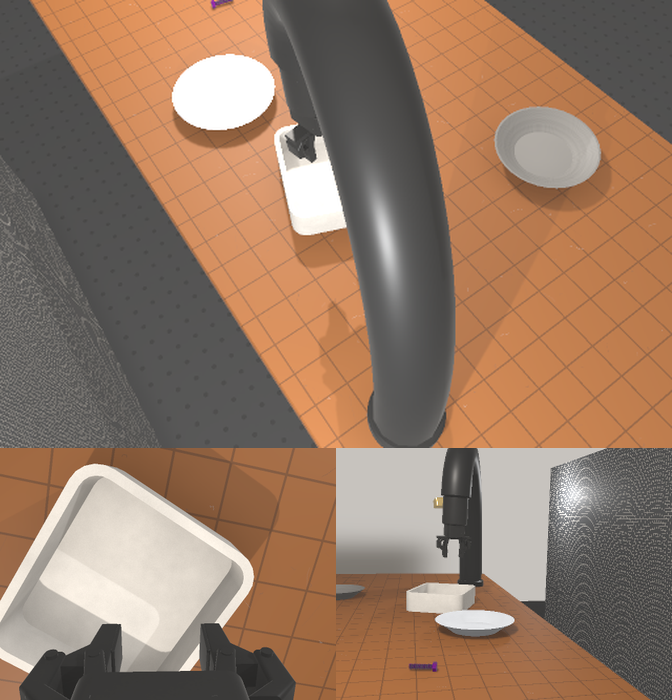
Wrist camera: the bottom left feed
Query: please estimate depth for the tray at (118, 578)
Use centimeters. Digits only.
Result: 26.5
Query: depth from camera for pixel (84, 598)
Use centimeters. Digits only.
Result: 27.1
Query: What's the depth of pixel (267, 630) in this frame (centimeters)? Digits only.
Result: 28.3
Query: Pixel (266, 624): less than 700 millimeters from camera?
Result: Yep.
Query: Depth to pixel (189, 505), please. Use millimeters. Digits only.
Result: 250
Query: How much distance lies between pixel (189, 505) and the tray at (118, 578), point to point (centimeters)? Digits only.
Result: 8.5
